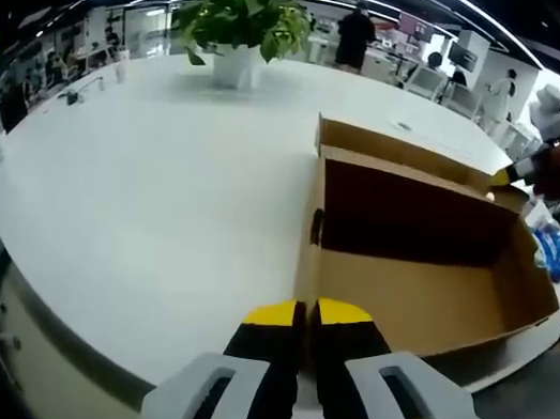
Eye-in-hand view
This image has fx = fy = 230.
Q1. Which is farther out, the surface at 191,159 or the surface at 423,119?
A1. The surface at 423,119 is the farther one.

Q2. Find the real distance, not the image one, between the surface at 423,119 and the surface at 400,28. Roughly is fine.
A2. Around 2.89 metres.

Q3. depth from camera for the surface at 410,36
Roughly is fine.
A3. The camera is 2.16 metres from the surface at 410,36.

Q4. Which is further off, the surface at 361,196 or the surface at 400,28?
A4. The surface at 400,28 is deeper.

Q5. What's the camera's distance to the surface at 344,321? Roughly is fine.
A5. Approximately 0.08 metres.

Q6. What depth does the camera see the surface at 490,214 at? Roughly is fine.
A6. 0.18 metres.

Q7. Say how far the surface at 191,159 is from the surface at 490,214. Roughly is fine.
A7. Around 0.41 metres, point to point.

